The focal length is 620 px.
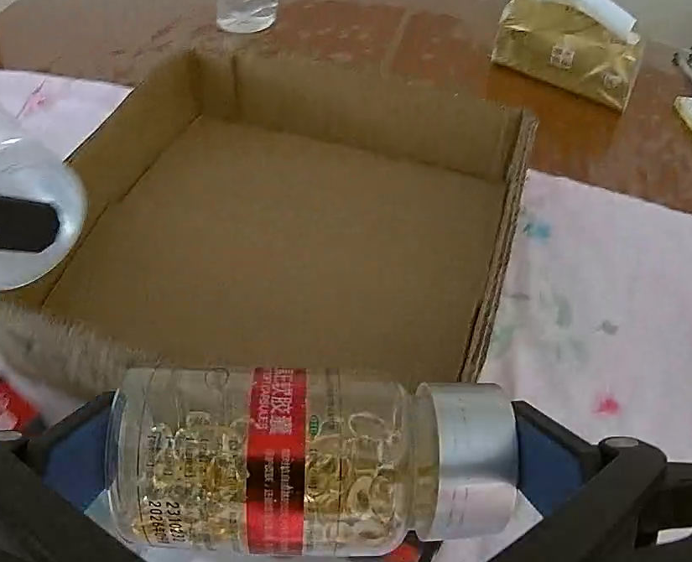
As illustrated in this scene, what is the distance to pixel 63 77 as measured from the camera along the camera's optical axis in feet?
1.657

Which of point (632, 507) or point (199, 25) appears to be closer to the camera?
point (632, 507)

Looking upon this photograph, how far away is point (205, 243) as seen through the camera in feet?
1.232

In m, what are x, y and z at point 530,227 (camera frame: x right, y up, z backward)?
(0.125, 0.035, -0.410)

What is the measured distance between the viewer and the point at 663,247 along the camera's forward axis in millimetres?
402

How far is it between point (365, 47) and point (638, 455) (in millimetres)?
532

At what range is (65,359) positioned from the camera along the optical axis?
0.920ft

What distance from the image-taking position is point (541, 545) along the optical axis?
0.065m

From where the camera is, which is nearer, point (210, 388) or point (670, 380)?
point (210, 388)

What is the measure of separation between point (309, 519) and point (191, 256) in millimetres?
280

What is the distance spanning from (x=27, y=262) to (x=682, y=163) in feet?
1.619

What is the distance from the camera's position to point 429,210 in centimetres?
40.2

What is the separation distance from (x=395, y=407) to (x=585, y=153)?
41.7 centimetres

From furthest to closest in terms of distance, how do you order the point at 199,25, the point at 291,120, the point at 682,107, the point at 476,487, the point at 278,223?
the point at 199,25 → the point at 682,107 → the point at 291,120 → the point at 278,223 → the point at 476,487

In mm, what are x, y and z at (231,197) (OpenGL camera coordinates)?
(-74, 54, -402)

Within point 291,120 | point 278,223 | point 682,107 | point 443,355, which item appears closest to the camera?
point 443,355

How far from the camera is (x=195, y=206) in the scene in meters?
0.395

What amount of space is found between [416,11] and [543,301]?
15.07 inches

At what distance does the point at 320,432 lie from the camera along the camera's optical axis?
0.113 m

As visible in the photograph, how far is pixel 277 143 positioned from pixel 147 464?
359 mm

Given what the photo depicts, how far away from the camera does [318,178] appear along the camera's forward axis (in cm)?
41.8

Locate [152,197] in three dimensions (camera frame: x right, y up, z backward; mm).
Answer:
(-128, 55, -397)

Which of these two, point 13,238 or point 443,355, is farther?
point 443,355
